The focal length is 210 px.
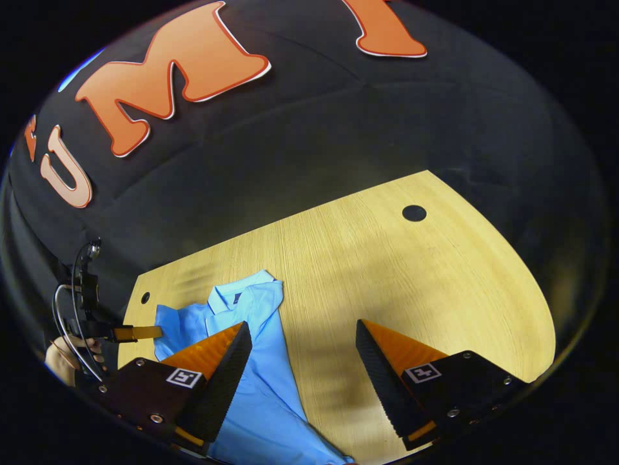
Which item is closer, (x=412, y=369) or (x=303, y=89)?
(x=412, y=369)

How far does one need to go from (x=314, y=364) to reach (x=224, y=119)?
19.42 inches

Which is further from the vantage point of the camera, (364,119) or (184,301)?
(184,301)

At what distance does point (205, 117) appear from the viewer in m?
0.285

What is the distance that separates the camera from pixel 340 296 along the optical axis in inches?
13.35

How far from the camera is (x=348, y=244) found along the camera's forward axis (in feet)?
1.394

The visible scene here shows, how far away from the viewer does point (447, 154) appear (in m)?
0.429

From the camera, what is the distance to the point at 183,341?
1.077 feet

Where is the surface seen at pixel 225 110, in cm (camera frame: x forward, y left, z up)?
(28.5, 14.5, 24.8)

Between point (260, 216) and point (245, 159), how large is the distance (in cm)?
19.7

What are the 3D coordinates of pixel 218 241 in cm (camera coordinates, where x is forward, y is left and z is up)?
(58.7, 27.8, -2.9)

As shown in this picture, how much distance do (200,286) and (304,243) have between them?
0.313 meters

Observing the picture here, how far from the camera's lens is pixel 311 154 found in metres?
0.407

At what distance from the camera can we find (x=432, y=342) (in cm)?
22.0

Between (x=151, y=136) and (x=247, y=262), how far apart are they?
1.330 feet

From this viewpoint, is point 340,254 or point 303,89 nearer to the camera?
point 303,89

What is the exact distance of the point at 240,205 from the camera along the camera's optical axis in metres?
0.492

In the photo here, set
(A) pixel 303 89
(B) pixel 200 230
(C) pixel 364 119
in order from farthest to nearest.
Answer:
(B) pixel 200 230 → (C) pixel 364 119 → (A) pixel 303 89

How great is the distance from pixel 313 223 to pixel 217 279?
11.68 inches

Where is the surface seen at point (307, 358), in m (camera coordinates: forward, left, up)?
(0.267, 0.000, -0.223)

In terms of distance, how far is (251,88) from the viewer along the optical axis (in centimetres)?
26.0

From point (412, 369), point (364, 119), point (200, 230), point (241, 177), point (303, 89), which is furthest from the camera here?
point (200, 230)

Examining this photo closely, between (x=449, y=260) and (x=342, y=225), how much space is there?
0.252 m
